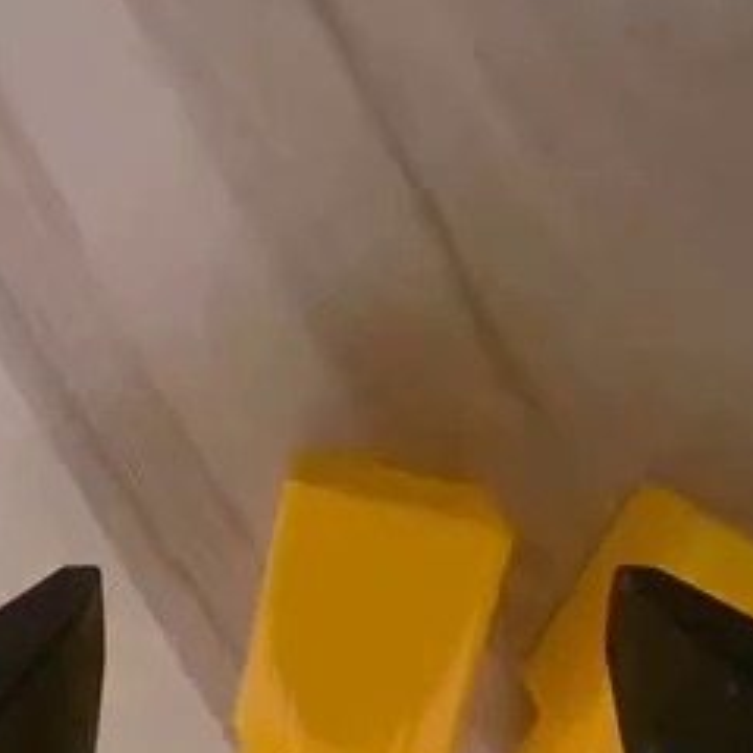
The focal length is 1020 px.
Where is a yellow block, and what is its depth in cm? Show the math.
Position in the image: (387, 563)
Endpoints: (252, 641), (466, 690)
Span in the image = √((466 − 252)² + (690 − 641)²) = 220 px
True span ≈ 2.8 cm
Depth = focal length × true span / span in the image = 1020 × 2.8 / 220 = 13.0 cm
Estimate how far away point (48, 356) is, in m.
0.166
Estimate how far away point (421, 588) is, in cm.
13.0
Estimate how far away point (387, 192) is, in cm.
15.6
